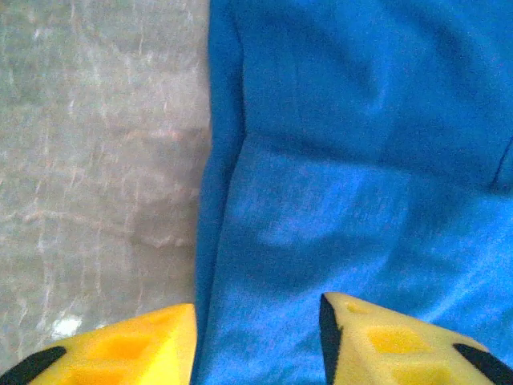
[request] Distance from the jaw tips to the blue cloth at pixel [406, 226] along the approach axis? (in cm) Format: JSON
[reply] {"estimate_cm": 4.4}
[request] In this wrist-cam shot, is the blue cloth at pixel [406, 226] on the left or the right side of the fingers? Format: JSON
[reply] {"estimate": "right"}
